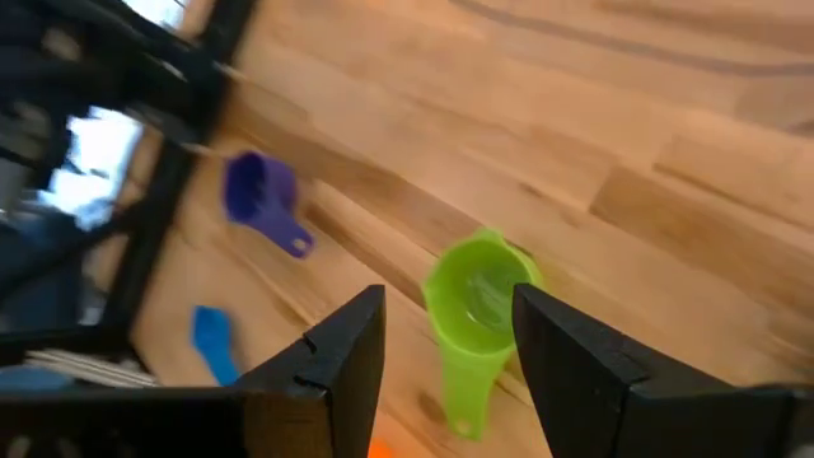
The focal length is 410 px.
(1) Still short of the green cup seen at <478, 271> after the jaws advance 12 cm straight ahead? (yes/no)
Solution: Yes
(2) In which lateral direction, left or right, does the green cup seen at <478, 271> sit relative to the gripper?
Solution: Right
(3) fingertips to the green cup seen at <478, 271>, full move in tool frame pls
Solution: Right 3.8 cm, down 8.4 cm and forward 18.7 cm
